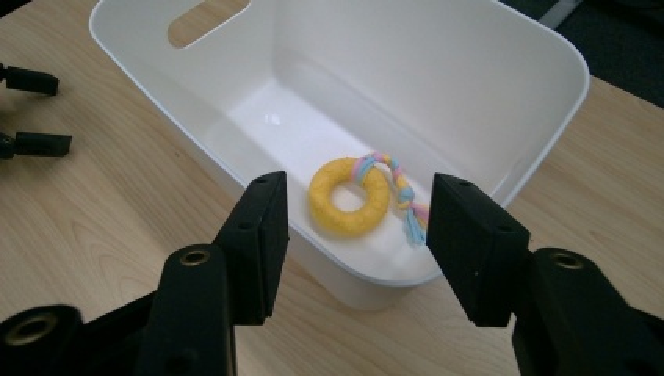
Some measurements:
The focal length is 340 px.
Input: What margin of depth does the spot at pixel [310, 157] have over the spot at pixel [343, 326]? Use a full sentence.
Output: The extra depth of the spot at pixel [310, 157] over the spot at pixel [343, 326] is 2.4 inches.
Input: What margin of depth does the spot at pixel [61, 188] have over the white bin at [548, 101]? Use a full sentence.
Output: The extra depth of the spot at pixel [61, 188] over the white bin at [548, 101] is 4.5 inches.
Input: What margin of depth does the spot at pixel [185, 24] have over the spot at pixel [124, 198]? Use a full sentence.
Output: The extra depth of the spot at pixel [185, 24] over the spot at pixel [124, 198] is 3.8 inches.
